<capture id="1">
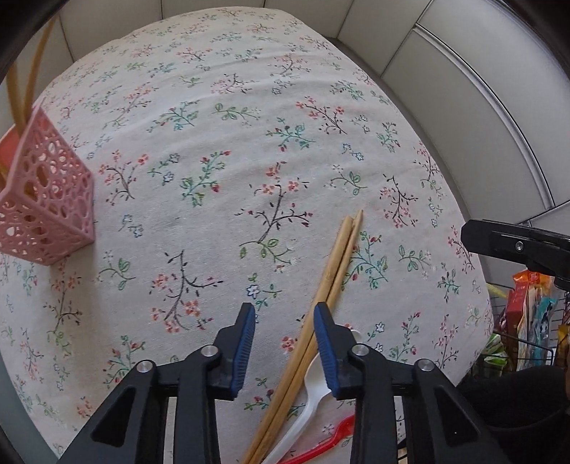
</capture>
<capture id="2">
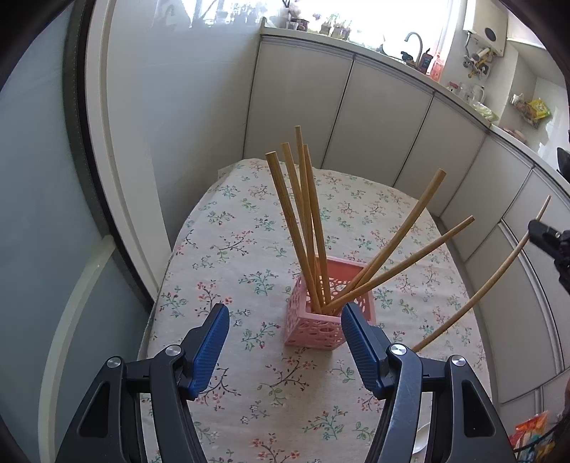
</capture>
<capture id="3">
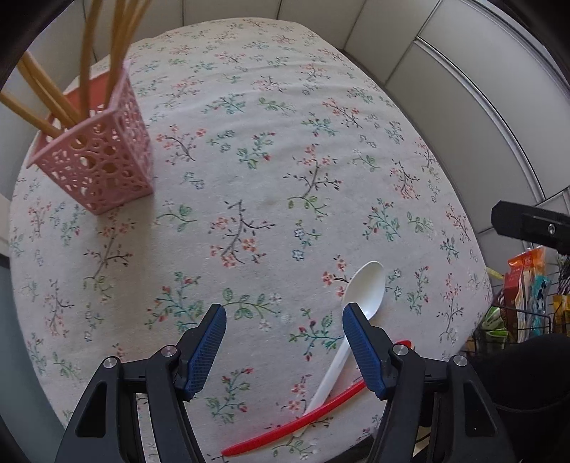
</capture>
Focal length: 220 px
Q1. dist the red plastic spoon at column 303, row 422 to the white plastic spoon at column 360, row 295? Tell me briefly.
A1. About 11.5 cm apart.

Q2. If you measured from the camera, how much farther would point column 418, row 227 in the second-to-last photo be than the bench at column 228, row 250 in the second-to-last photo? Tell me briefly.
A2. That's about 17.2 cm.

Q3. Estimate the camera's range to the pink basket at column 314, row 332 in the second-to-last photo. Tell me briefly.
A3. I'd estimate 22.1 cm.

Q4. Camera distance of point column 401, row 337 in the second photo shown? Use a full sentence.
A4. Point column 401, row 337 in the second photo shown sits about 29.5 cm away.

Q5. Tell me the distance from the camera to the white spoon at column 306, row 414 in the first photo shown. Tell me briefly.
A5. Maybe 12.2 cm.

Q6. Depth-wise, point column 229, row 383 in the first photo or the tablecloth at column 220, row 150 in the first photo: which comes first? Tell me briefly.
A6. That's point column 229, row 383 in the first photo.

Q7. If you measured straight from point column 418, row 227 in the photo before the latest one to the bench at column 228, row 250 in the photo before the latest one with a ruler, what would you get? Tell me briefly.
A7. Around 48.6 cm, point to point.

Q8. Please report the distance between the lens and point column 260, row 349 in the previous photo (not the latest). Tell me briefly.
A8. Its depth is about 25.2 cm.

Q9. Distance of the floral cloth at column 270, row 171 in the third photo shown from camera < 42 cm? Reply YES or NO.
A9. YES.

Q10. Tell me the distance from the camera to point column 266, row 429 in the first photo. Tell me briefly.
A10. Estimated at 11.3 cm.

